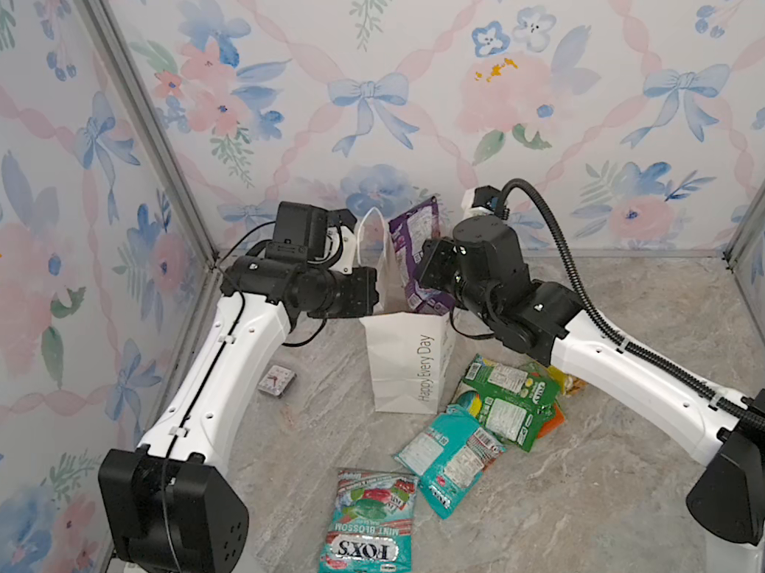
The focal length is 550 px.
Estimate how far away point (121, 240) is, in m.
0.952
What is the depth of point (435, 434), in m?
0.915
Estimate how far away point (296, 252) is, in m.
0.625
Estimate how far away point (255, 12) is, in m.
0.876
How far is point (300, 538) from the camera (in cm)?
84.6
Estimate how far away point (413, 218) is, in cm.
83.3
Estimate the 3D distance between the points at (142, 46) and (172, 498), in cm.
77.5
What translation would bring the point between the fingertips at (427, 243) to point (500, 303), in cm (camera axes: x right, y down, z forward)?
8.6, 8.9, -18.8
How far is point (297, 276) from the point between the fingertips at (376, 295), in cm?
25.6
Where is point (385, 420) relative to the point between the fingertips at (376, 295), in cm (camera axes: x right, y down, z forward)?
-0.1, 21.7, 14.5
